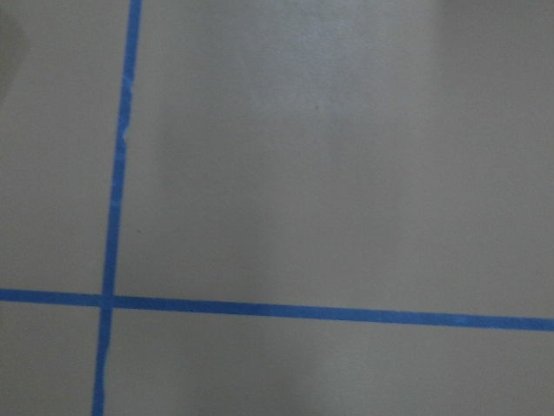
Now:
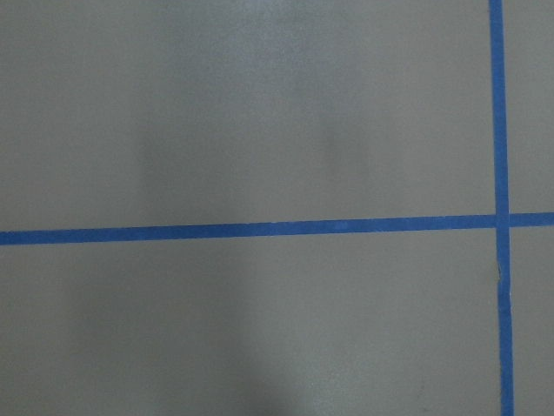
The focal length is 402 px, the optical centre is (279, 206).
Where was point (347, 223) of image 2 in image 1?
[466, 317]
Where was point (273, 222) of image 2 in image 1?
[397, 310]
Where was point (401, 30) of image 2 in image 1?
[528, 142]
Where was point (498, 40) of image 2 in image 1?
out of view
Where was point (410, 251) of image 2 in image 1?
[523, 350]
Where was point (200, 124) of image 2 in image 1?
[337, 214]
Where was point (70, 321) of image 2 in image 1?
[202, 385]
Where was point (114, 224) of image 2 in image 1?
[251, 298]
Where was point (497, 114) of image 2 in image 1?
out of view
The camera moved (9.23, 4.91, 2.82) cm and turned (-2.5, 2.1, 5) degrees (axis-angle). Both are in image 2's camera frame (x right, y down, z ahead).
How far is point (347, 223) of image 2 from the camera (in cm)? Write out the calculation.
Match in image 1: (466, 317)
Lens distortion: small
Corrected for the turn = (466, 317) rotated by (2.5, -2.1, -5) degrees = (455, 281)
Disparity in x = 455 - 347 = 108 px
Pixels from centre = 455 - 279 = 176 px
Depth = (focal length * move right - pixels from centre * move ahead) / disparity = (402 * 9.23 - 176 * 2.82) / 108 = (3710.46 - 496.32) / 108 = 3214.14 / 108 = 29.8 cm
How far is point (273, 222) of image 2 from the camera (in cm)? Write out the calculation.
Match in image 1: (397, 310)
Lens distortion: small
Corrected for the turn = (397, 310) rotated by (2.5, -2.1, -5) degrees = (388, 281)
Disparity in x = 388 - 273 = 115 px
Pixels from centre = 388 - 279 = 109 px
Depth = (focal length * move right - pixels from centre * move ahead) / disparity = (402 * 9.23 - 109 * 2.82) / 115 = (3710.46 - 307.38) / 115 = 3403.08 / 115 = 29.6 cm
